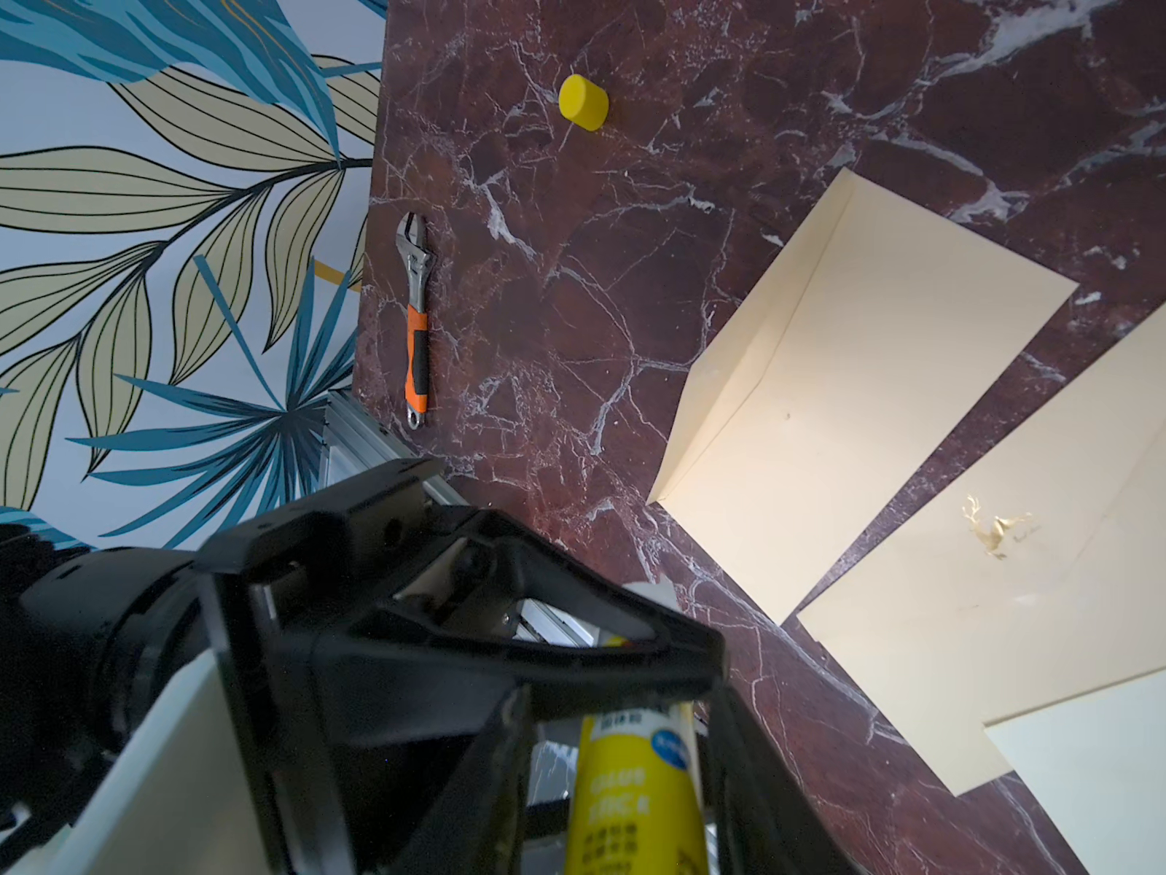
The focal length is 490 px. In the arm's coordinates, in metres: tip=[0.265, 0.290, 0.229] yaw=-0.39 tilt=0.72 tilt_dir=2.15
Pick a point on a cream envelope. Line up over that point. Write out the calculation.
Cream envelope: at (889, 314)
Where the gripper would land: (621, 710)
Gap right in the image ~ 0.013 m
Gap up in the image ~ 0.093 m
Image right, in the arm's axes = (cos(yaw), sin(yaw)) = (cos(-0.39), sin(-0.39)) = (0.925, -0.380)
Image up, in the arm's axes = (-sin(yaw), cos(yaw)) = (0.380, 0.925)
Move = gap right * image right + gap up * image up = 0.013 * (0.925, -0.380) + 0.093 * (0.380, 0.925) = (0.047, 0.081) m
Goal = tip + move = (0.265, 0.290) + (0.047, 0.081) = (0.312, 0.371) m
Length of the move = sqrt(0.047**2 + 0.081**2) = 0.094 m
Lined up before the move (within 0.02 m)? 0.094 >= 0.02, so no
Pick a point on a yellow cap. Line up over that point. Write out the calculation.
Yellow cap: at (583, 101)
Where the gripper would land: (621, 710)
Gap right in the image ~ -0.168 m
Gap up in the image ~ 0.234 m
Image right, in the arm's axes = (cos(yaw), sin(yaw)) = (cos(-0.39), sin(-0.39)) = (0.925, -0.380)
Image up, in the arm's axes = (-sin(yaw), cos(yaw)) = (0.380, 0.925)
Move = gap right * image right + gap up * image up = -0.168 * (0.925, -0.380) + 0.234 * (0.380, 0.925) = (-0.066, 0.280) m
Goal = tip + move = (0.265, 0.290) + (-0.066, 0.280) = (0.199, 0.570) m
Length of the move = sqrt((-0.066)**2 + 0.280**2) = 0.288 m
Lined up before the move (within 0.02 m)? 0.288 >= 0.02, so no
